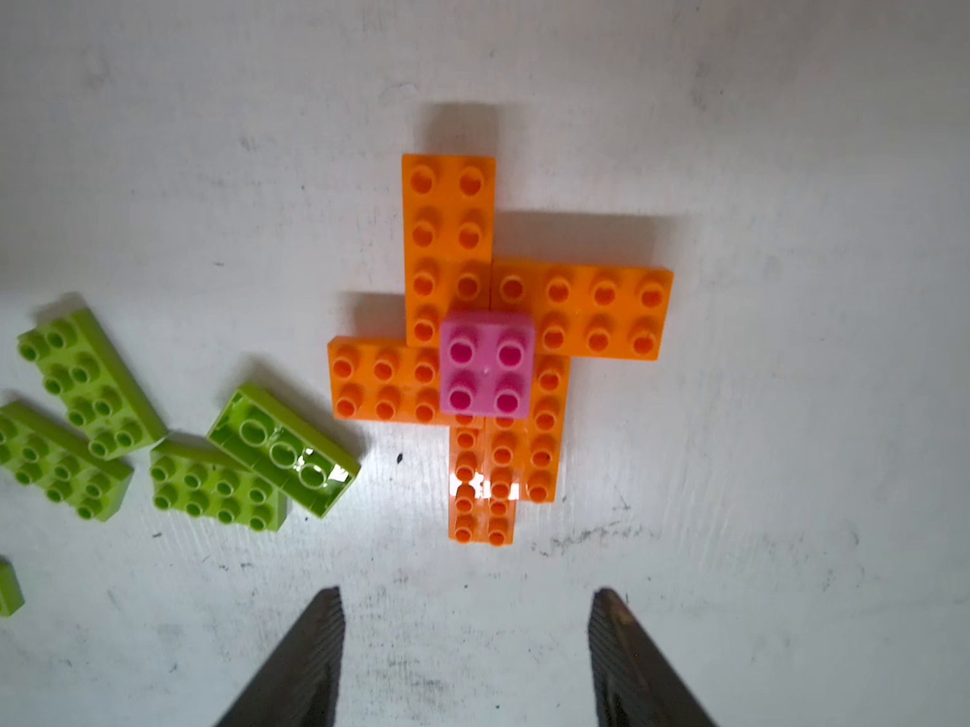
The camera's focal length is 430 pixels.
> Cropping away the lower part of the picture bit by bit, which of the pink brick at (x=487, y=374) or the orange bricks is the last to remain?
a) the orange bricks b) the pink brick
a) the orange bricks
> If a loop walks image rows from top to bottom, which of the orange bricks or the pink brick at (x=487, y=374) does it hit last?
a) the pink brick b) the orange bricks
a) the pink brick
